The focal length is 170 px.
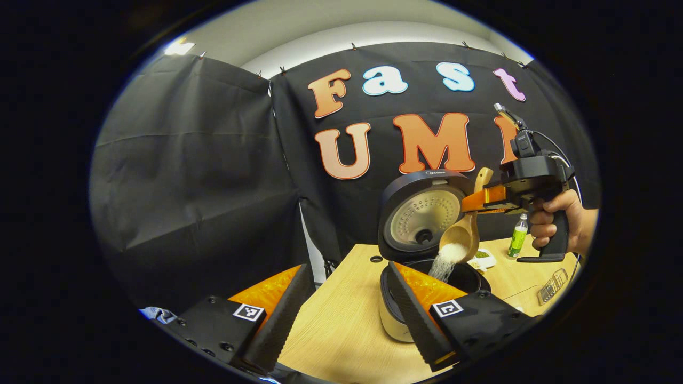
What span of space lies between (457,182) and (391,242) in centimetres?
20.9

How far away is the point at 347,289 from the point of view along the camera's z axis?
49.5cm

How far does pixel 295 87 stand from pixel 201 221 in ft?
3.407

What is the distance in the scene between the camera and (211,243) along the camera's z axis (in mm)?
497

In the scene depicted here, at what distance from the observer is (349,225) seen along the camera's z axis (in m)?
1.013

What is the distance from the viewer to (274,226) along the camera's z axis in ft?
2.773

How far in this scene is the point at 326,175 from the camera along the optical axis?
99.6 cm

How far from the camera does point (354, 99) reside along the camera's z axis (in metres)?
0.773

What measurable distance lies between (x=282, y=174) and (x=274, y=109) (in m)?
0.523

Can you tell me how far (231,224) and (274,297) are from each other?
67.5 centimetres

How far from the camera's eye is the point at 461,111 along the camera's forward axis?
1.830ft

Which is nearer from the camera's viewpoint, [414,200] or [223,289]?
[414,200]

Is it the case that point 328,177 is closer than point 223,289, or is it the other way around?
point 223,289

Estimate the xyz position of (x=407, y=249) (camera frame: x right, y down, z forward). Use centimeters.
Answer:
(16.5, 15.9, 38.1)

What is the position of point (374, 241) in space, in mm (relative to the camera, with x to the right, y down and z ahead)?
(197, 323, 958)

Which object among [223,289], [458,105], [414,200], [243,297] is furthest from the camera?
[458,105]

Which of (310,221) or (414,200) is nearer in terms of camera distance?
(414,200)

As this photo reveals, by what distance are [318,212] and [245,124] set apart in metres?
0.741

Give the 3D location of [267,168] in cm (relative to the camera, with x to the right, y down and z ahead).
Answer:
(-40.3, -15.6, 86.6)

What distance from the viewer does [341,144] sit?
34.09 inches

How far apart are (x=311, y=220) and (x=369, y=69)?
1.109 metres

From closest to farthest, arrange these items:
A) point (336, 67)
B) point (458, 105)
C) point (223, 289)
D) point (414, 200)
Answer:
point (414, 200) < point (223, 289) < point (458, 105) < point (336, 67)

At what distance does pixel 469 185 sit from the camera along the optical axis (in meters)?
0.267
